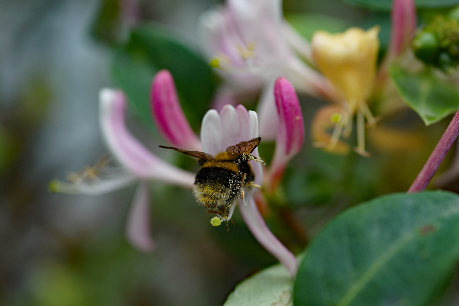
<question>In terms of distance to the camera, which is greater: the out-of-focus green leaf at (167, 57) or the bumblebee at (223, 175)?</question>
<answer>The out-of-focus green leaf sits farther back.</answer>
<question>In terms of distance to the camera, which is greater: the yellow honeysuckle flower at (350, 75) or pixel (380, 243)?</question>
<answer>The yellow honeysuckle flower at (350, 75) sits farther back.</answer>
<question>In terms of distance to the camera, which is greater: pixel (420, 105) or pixel (297, 238)?</question>
<answer>Pixel (297, 238) sits farther back.</answer>
<question>Depth reading at pixel (454, 55)?</question>
<answer>Roughly 129 millimeters.</answer>
<question>Using depth, how far is the yellow honeysuckle flower at (350, 75) from the bumblebee at (223, 175)?</question>
<answer>~38 millimeters</answer>
